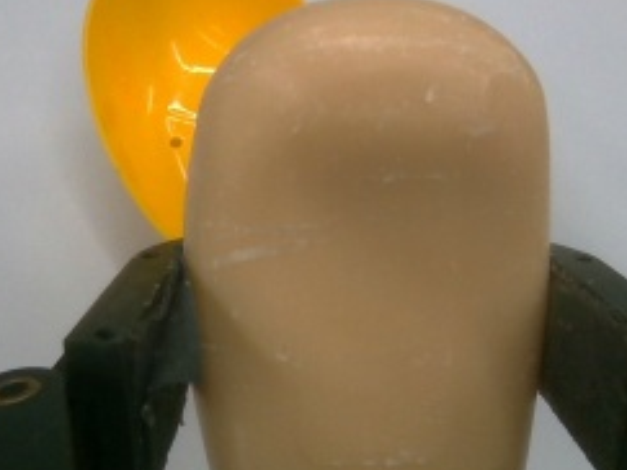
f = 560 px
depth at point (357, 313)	8cm.
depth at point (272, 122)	7cm.
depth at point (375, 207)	8cm.
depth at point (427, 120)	7cm.
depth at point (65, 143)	21cm.
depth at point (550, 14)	26cm.
